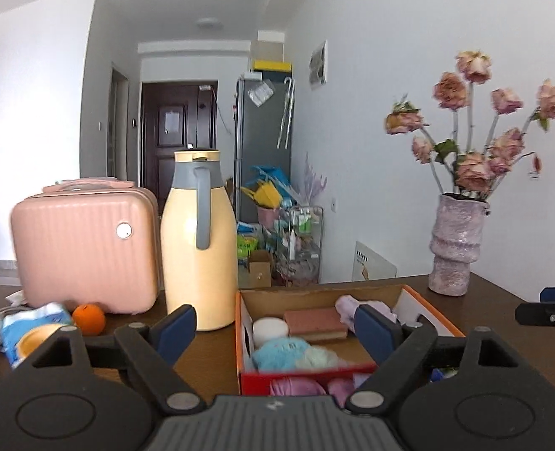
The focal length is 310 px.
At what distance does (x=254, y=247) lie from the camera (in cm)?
276.8

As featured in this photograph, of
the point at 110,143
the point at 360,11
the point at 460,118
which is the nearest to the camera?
the point at 460,118

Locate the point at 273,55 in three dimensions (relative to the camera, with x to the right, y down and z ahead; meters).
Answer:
(-0.049, -2.015, 3.354)

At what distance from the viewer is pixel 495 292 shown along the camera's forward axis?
0.665 m

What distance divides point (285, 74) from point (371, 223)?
2149 mm

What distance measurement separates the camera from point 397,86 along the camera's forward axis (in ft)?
3.993

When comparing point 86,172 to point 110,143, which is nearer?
point 86,172

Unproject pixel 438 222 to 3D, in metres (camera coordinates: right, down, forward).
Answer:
(0.377, -0.008, 0.671)

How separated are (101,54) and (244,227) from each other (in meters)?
2.287

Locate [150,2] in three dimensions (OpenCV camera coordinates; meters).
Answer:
(-1.305, -2.305, 2.448)

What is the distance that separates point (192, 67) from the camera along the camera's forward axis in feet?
13.582

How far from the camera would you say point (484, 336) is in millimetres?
80

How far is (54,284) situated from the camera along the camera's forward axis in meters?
0.471

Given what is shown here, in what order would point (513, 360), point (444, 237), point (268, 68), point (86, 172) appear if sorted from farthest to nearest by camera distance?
point (268, 68) → point (86, 172) → point (444, 237) → point (513, 360)

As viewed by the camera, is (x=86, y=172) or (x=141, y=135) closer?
(x=86, y=172)

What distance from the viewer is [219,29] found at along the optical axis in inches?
133.71

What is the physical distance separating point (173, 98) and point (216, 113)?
0.693 metres

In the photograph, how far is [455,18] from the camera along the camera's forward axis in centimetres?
77.3

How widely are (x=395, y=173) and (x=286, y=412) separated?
1379 mm

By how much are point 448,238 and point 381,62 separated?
1072 mm

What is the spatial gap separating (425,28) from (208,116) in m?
3.905

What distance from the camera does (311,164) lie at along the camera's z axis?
8.124 feet

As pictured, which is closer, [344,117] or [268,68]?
[344,117]
